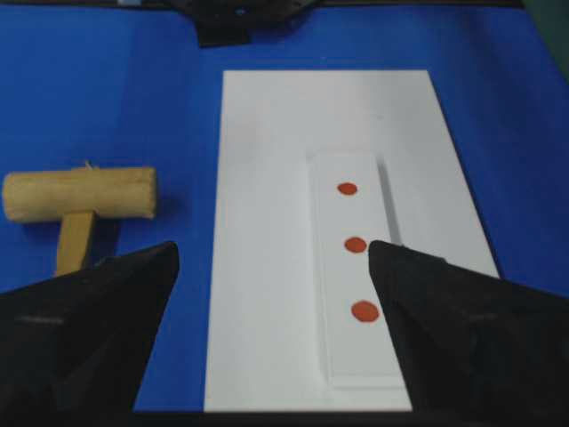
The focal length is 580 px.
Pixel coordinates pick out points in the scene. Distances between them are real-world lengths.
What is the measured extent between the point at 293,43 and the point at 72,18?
0.727ft

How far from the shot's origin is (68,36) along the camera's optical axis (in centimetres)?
55.4

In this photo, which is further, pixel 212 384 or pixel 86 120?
pixel 86 120

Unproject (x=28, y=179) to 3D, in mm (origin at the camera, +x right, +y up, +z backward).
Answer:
(-172, 29, -394)

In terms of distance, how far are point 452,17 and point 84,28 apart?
14.50 inches

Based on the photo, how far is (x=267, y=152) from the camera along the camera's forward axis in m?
0.462

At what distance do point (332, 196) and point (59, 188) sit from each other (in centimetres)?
19.0

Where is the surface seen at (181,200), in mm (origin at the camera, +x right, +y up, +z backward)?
(-74, 16, -432)

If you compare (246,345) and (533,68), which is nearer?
(246,345)

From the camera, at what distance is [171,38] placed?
554 millimetres

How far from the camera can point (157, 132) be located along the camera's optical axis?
47.6cm

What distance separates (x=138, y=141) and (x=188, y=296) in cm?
15.4

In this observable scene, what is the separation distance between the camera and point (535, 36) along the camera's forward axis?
1.874 feet

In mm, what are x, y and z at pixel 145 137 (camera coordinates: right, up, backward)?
(-111, 69, -473)

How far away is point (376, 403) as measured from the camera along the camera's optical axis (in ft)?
1.077

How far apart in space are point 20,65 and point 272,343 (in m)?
0.362

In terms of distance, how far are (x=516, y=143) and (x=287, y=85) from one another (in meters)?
0.201

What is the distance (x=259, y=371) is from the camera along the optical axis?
1.131 feet

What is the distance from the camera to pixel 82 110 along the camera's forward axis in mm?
491

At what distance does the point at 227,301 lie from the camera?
0.375 m
